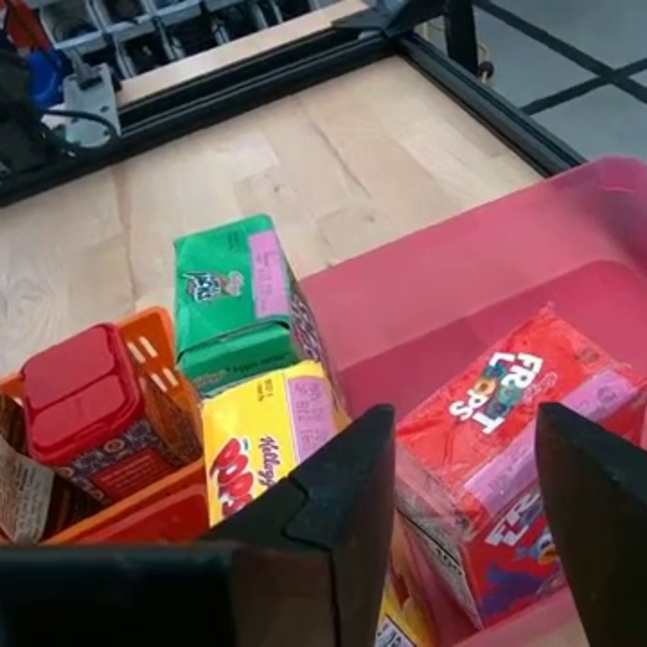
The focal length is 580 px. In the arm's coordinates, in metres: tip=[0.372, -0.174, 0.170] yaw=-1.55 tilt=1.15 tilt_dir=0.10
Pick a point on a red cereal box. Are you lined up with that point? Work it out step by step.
Red cereal box: pixel (469, 504)
Where the gripper would land if lowered vertically: (486, 534)
Error right in the picture ≈ -0.003 m
Error up in the picture ≈ 0.006 m
Picture right, in the arm's axes = (cos(yaw), sin(yaw)) = (cos(-1.55), sin(-1.55)) = (0.021, -1.000)
Picture up, in the arm's axes = (-sin(yaw), cos(yaw)) = (1.000, 0.021)
Move = error right · picture right + error up · picture up = -0.003 · (0.021, -1.000) + 0.006 · (1.000, 0.021) = (0.006, 0.003) m
Goal = tip + move = (0.372, -0.174) + (0.006, 0.003) = (0.378, -0.171) m
Distance to move = √(0.006² + 0.003²) = 0.007 m
Lined up (within 0.02 m)? 0.007 < 0.02, so yes
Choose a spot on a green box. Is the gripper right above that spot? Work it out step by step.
Green box: pixel (247, 324)
Where the gripper would land if lowered vertically: (486, 534)
Error right in the picture ≈ -0.074 m
Error up in the picture ≈ 0.077 m
Picture right, in the arm's axes = (cos(yaw), sin(yaw)) = (cos(-1.55), sin(-1.55)) = (0.021, -1.000)
Picture up, in the arm's axes = (-sin(yaw), cos(yaw)) = (1.000, 0.021)
Move = error right · picture right + error up · picture up = -0.074 · (0.021, -1.000) + 0.077 · (1.000, 0.021) = (0.075, 0.076) m
Goal = tip + move = (0.372, -0.174) + (0.075, 0.076) = (0.447, -0.098) m
Distance to move = √(0.075² + 0.076²) = 0.107 m
Lined up (within 0.02 m)? 0.107 ≥ 0.02, so no
